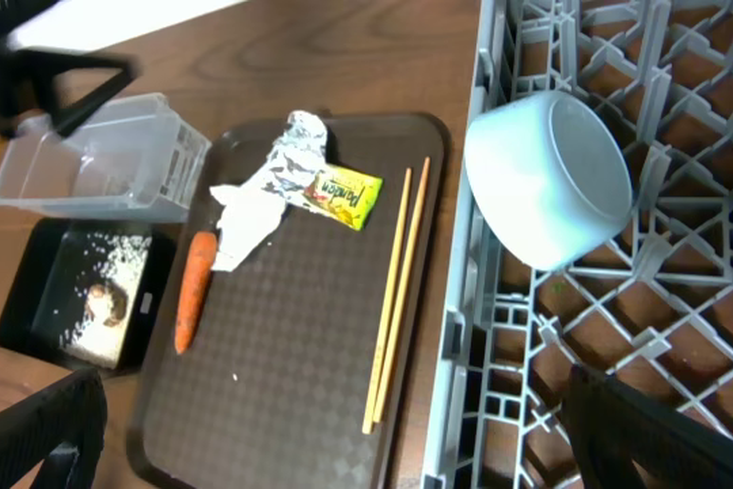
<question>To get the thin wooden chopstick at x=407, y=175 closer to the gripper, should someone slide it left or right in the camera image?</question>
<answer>left</answer>
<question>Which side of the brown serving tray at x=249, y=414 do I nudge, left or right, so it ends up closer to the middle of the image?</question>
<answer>left</answer>
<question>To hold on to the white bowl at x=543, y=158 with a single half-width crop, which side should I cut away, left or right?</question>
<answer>left</answer>
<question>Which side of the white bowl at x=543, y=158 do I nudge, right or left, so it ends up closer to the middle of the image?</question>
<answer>right</answer>
